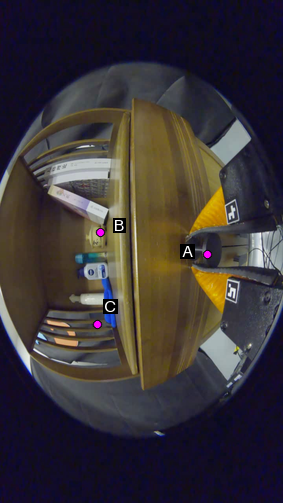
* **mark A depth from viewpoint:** 10.8 centimeters.
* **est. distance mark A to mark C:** 45.9 centimeters.
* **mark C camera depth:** 37.2 centimeters.
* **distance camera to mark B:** 38.8 centimeters.
